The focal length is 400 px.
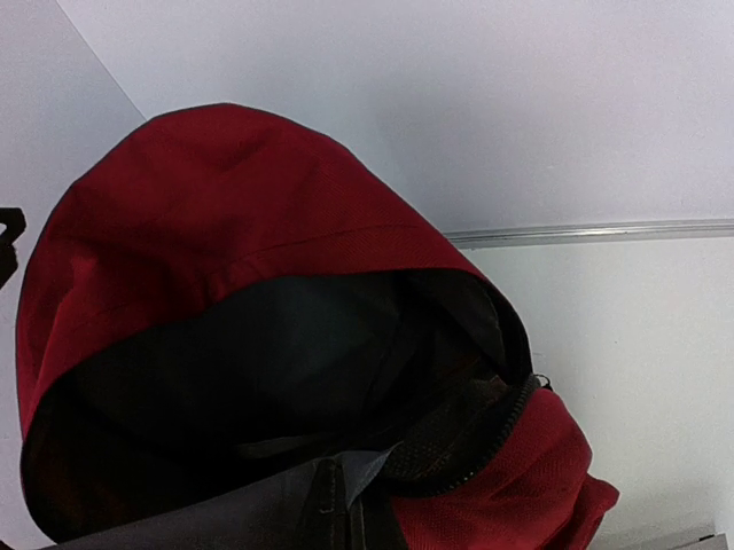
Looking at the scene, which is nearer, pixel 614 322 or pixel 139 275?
pixel 139 275

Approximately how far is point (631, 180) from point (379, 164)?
0.353m

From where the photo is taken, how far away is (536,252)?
49.6 centimetres

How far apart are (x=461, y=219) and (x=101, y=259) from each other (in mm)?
504

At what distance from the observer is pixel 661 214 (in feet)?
1.420

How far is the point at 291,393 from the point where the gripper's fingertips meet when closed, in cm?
13.8

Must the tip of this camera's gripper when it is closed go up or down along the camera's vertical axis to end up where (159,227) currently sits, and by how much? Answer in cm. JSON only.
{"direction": "up", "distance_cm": 7.8}

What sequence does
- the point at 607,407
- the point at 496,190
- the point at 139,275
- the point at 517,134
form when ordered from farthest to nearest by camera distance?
the point at 496,190, the point at 517,134, the point at 607,407, the point at 139,275

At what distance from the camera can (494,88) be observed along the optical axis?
1.324 feet

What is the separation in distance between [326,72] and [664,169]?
451 millimetres

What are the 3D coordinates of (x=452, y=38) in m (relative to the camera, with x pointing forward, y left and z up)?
(0.372, -0.103, 0.261)

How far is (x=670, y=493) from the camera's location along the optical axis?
0.799 ft

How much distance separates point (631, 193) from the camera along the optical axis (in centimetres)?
43.2

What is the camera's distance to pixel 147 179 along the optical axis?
0.630ft

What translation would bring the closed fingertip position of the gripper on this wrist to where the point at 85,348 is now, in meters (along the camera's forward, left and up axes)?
(0.072, 0.141, 0.014)

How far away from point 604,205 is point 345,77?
0.386 m

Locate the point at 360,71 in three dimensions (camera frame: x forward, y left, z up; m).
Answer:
(0.444, -0.002, 0.252)

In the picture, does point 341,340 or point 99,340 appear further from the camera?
point 341,340

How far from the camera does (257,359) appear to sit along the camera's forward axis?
0.224 meters

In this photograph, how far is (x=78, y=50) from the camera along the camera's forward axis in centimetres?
48.7

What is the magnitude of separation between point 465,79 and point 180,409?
0.432 m

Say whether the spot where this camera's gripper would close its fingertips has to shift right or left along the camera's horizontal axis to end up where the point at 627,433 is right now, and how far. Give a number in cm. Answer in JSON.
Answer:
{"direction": "right", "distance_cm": 25.9}

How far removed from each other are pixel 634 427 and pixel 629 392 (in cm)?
3.9

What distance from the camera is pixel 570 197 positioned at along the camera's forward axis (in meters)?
0.478

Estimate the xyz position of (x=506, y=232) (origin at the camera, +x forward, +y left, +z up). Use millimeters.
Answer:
(562, -221, 66)

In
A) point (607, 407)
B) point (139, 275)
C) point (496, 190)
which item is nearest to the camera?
point (139, 275)

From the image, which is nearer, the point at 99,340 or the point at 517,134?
the point at 99,340
